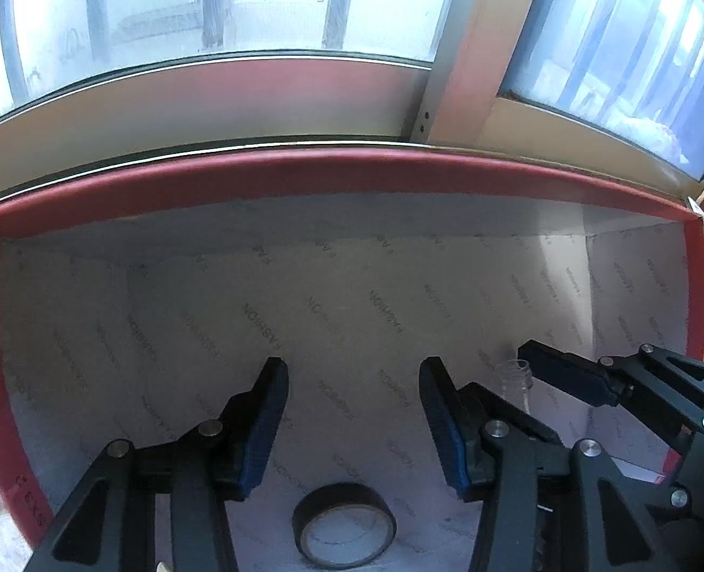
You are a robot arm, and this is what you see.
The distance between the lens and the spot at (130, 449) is 6.5cm.
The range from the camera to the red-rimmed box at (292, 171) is 4.8cm.
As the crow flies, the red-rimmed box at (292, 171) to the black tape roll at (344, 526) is 14.8cm.
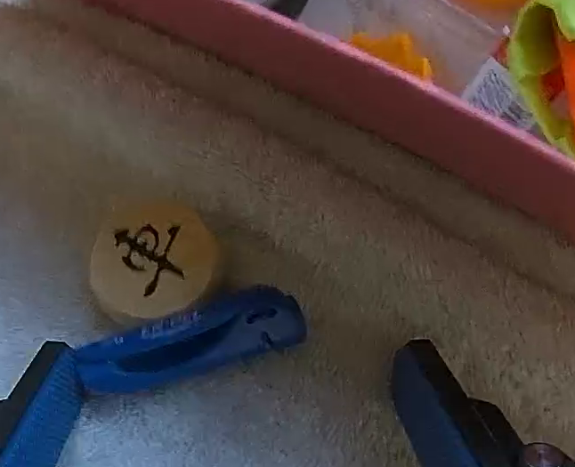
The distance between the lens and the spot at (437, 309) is 12.1cm.
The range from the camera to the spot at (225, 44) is 11.3cm.
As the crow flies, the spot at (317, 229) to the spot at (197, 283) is 3.1cm.
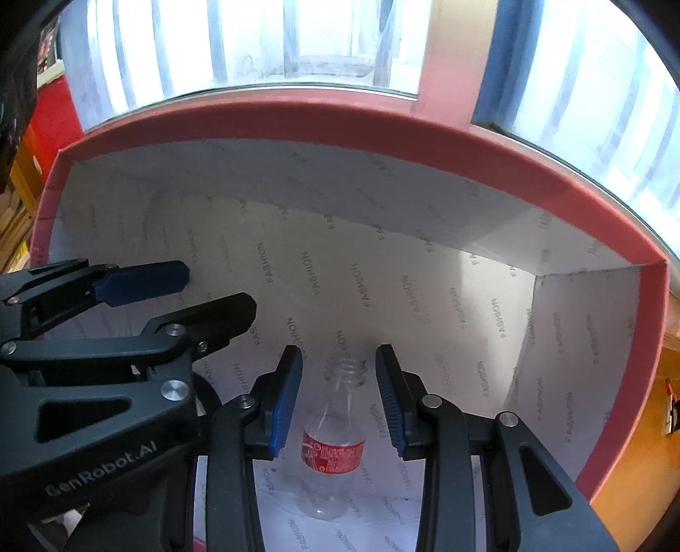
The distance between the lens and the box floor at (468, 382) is 13.1cm.
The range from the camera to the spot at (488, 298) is 13.2cm.
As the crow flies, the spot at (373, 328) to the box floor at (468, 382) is 6.6cm.
